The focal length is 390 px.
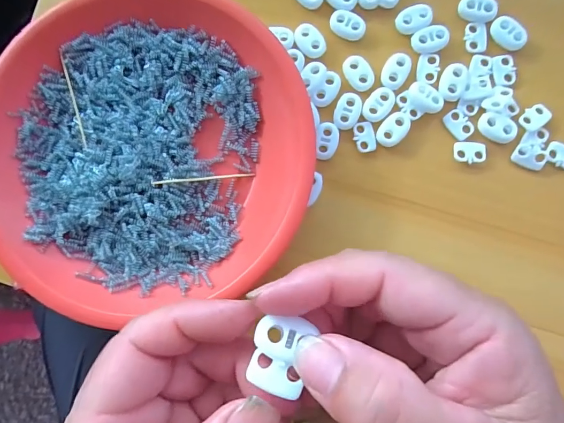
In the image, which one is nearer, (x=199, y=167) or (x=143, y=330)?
(x=143, y=330)

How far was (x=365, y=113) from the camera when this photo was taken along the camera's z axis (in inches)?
9.39

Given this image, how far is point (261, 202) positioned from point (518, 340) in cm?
14.9

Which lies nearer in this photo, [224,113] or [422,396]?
[422,396]

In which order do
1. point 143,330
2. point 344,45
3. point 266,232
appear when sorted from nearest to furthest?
point 143,330 < point 266,232 < point 344,45

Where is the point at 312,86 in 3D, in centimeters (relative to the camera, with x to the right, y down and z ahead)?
(1.9, -7.6, 23.9)

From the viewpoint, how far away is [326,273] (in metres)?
0.120

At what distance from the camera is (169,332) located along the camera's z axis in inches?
5.00

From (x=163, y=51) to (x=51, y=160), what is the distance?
0.095 metres

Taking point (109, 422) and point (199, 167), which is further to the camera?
point (199, 167)

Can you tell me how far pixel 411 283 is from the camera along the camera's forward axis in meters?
0.117

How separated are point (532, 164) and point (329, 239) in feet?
0.414

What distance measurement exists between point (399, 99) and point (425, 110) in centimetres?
1.7

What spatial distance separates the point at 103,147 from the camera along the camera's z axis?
0.237m

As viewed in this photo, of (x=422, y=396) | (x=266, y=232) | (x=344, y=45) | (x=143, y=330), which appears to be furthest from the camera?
(x=344, y=45)

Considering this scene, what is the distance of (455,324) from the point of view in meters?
0.114

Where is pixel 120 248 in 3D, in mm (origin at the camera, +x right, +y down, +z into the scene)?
(-96, 22, 234)

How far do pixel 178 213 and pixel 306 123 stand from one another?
92 millimetres

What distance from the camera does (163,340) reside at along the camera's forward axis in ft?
0.415

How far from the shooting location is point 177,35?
23.8 cm

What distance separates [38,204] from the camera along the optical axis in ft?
0.766

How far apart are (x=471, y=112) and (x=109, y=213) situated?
22.5 centimetres

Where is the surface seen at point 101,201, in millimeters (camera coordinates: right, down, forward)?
(-107, -6, 234)
